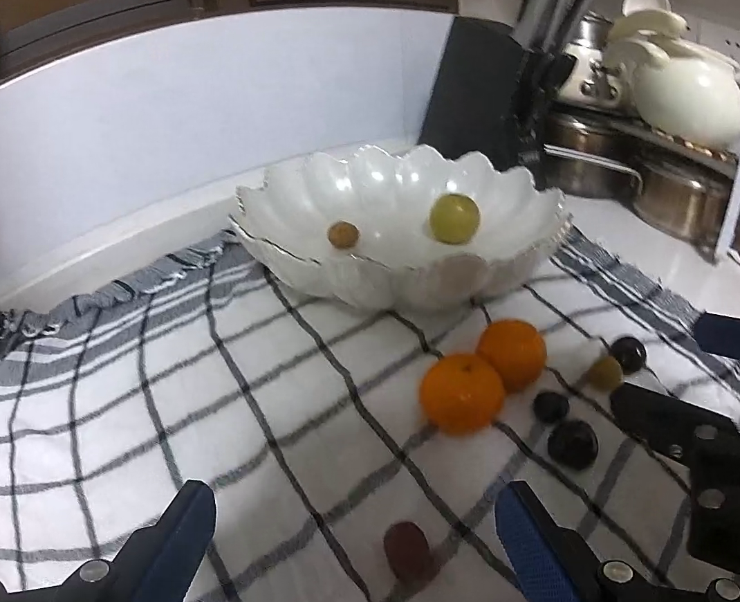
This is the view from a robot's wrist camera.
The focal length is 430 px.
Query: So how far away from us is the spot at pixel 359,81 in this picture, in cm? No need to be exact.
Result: The spot at pixel 359,81 sits about 50 cm away.
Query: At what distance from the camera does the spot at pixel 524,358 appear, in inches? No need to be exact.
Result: Depth: 9 in.
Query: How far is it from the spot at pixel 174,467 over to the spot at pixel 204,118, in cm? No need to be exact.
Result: Approximately 36 cm.
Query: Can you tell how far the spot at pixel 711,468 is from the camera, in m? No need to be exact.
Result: Depth: 0.08 m.
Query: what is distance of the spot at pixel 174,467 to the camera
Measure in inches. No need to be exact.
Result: I'd estimate 8 in.
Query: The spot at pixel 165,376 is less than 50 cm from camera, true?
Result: yes
